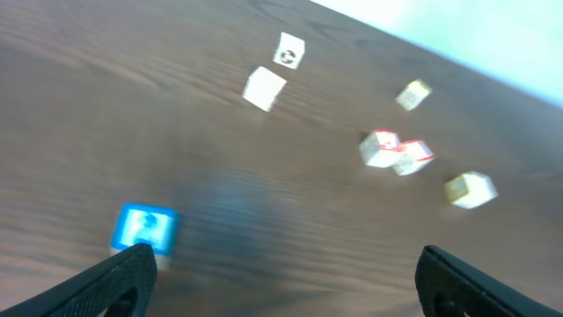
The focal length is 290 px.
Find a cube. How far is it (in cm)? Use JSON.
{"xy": [470, 189], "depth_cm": 33.3}
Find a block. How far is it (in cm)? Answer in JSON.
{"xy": [265, 84], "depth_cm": 29.8}
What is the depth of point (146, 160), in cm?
23.1
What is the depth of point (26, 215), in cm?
17.8
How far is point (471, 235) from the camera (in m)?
0.328
